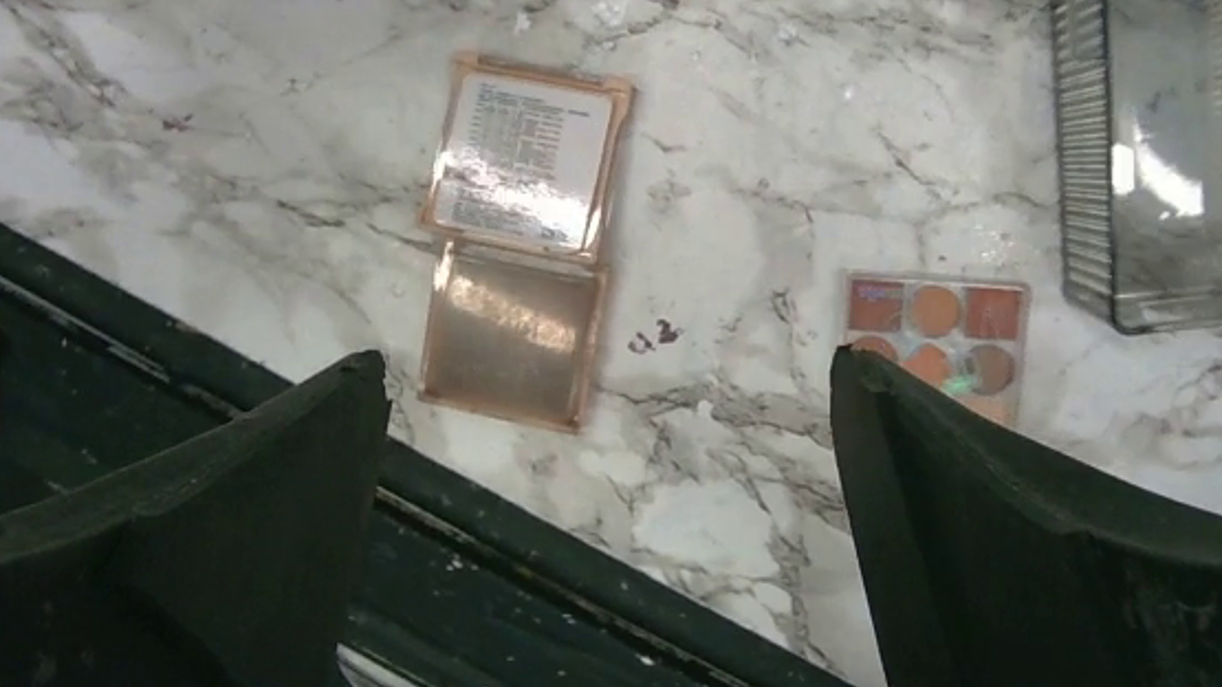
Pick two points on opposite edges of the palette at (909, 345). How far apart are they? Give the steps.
Physical size ≈ 6.3 cm
Edge pixels: (846, 340), (1022, 355)
Apparent size = √((1022 − 846)² + (355 − 340)²) = 177 px
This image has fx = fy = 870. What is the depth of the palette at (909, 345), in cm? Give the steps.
Depth = focal length × physical size / apparent size = 870 × 6.3 / 177 = 31.0 cm
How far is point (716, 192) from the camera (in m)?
0.33
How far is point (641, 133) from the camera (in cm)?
33.2
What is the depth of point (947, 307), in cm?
31.7
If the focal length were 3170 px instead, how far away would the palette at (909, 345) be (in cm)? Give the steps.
Depth = focal length × physical size / apparent size = 3170 × 6.3 / 177 = 112.8 cm
